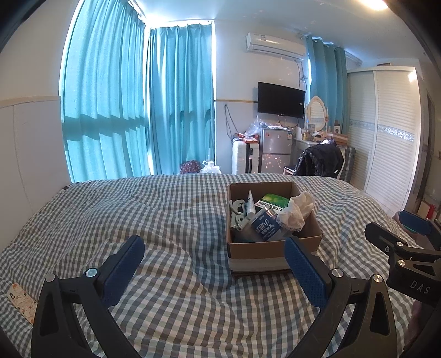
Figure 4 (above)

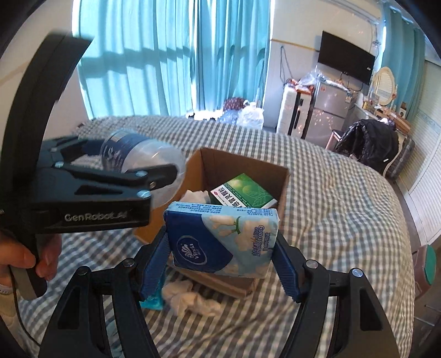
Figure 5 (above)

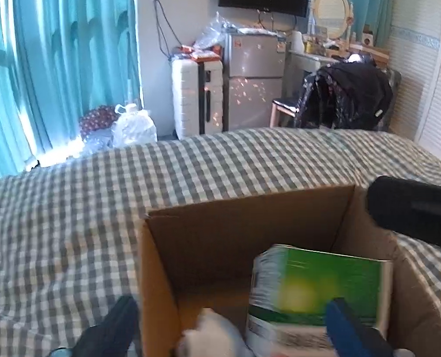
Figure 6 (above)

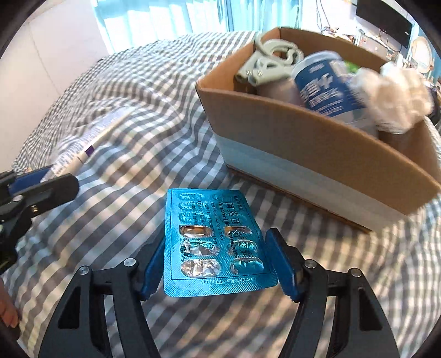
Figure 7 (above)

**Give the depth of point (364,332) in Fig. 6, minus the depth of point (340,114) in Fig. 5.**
-50.5 inches.

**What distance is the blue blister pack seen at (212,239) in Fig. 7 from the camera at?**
~4.0 inches.

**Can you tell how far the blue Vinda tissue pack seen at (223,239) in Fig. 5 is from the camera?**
~3.8 inches.

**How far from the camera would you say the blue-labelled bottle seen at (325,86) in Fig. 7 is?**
~4.0 inches.

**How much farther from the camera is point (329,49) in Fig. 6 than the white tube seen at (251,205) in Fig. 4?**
57.9 inches.

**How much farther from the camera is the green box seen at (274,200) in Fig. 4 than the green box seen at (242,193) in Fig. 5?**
5.2 inches.

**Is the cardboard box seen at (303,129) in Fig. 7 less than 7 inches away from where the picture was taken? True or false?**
True.

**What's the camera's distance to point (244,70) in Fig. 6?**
~66.9 inches.

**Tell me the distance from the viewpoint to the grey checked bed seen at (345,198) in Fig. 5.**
~15.0 inches.

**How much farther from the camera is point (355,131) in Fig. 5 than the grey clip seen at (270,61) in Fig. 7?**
29.5 inches.

